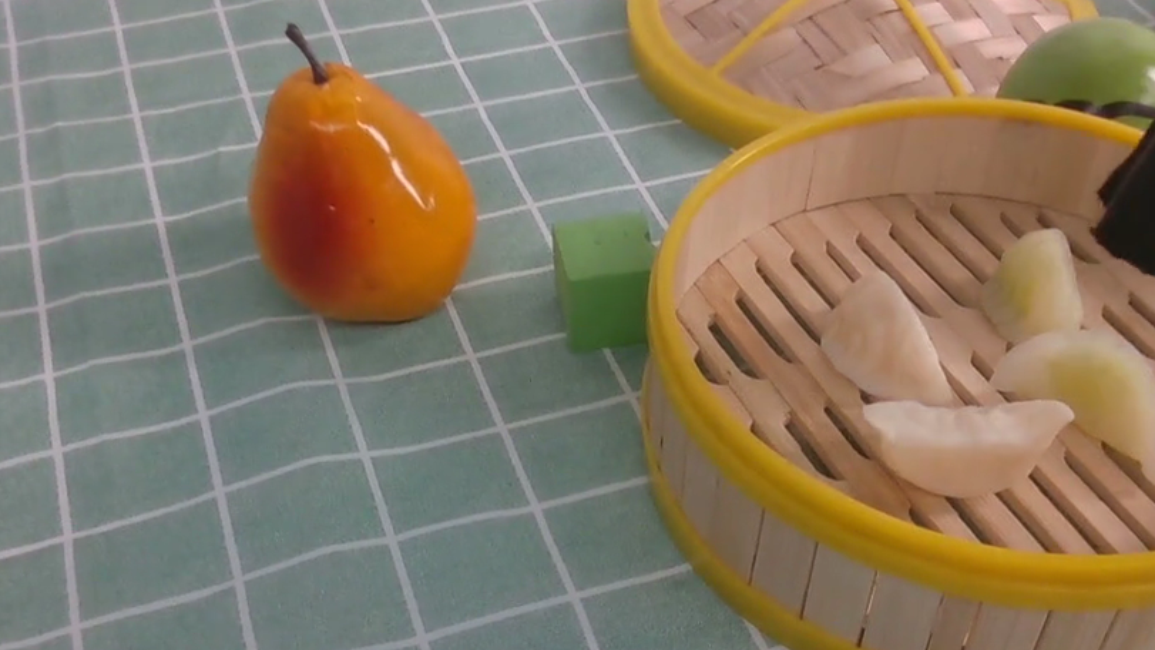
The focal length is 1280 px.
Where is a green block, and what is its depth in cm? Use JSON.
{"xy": [604, 278], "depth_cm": 45.5}
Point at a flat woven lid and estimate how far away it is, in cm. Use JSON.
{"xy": [843, 36], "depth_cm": 58.1}
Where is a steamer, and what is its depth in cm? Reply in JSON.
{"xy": [983, 563], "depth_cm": 32.5}
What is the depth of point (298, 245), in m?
0.447
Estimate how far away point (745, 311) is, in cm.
45.0
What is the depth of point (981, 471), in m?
0.387
